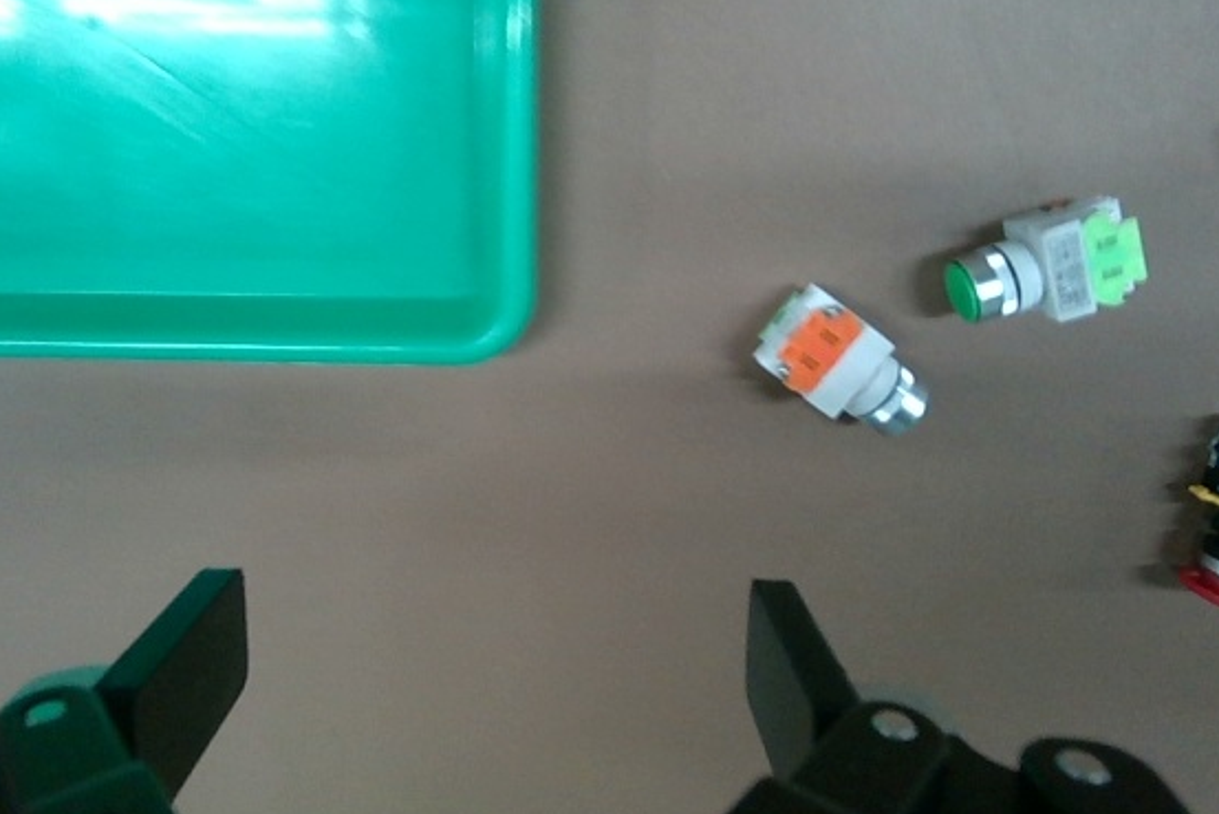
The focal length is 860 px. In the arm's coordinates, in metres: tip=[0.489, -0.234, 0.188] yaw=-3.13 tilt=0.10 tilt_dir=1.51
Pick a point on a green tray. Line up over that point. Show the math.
Green tray: pixel (188, 31)
Where the gripper would land: (530, 368)
Offset right in the image ≈ -0.126 m
Offset up in the image ≈ 0.135 m
Image right, in the arm's axes = (cos(yaw), sin(yaw)) = (cos(-3.13), sin(-3.13)) = (-1.000, -0.012)
Image up, in the arm's axes = (-sin(yaw), cos(yaw)) = (0.012, -1.000)
Move = offset right × image right + offset up × image up = -0.126 × (-1.000, -0.012) + 0.135 × (0.012, -1.000) = (0.128, -0.133) m
New position = tip + move = (0.489, -0.234) + (0.128, -0.133) = (0.617, -0.367) m
Distance to move = √(0.128² + (-0.133)²) = 0.185 m
Lined up before moving (within 0.02 m)? 0.185 ≥ 0.02, so no
